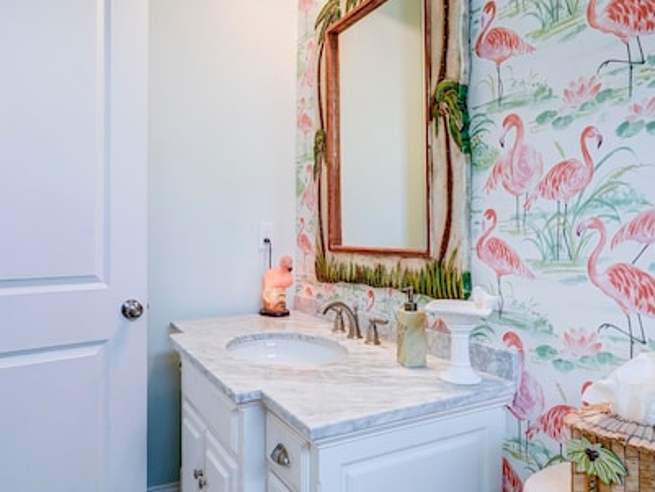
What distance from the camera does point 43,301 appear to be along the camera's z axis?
1.34 meters

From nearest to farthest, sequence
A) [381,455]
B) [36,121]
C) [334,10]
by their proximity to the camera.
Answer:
[381,455] → [36,121] → [334,10]

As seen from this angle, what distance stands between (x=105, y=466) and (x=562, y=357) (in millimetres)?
1347

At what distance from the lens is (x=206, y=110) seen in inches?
70.3

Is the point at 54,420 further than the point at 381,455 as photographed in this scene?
Yes

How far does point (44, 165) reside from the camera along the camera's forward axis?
1.33 meters

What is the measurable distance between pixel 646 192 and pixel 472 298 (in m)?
0.43

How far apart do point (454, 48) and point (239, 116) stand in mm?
968

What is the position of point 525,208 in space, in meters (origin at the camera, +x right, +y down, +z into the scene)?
(0.43, -0.09, 1.04)

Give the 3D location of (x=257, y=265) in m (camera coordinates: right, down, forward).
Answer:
(-0.29, 0.08, 1.91)

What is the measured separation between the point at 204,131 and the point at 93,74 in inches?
18.3

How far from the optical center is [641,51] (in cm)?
83

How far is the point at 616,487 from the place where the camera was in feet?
2.37

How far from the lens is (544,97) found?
99cm

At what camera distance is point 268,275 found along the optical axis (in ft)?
5.89

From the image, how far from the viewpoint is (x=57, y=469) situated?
1.39 m

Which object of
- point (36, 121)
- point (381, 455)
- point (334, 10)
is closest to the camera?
point (381, 455)

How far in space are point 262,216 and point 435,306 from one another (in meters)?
1.03

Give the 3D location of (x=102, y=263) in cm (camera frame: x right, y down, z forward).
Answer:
(-71, 5, 144)

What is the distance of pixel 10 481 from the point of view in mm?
1319

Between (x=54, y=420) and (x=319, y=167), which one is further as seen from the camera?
(x=319, y=167)

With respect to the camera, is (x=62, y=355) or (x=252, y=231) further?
(x=252, y=231)

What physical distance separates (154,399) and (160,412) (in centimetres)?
6
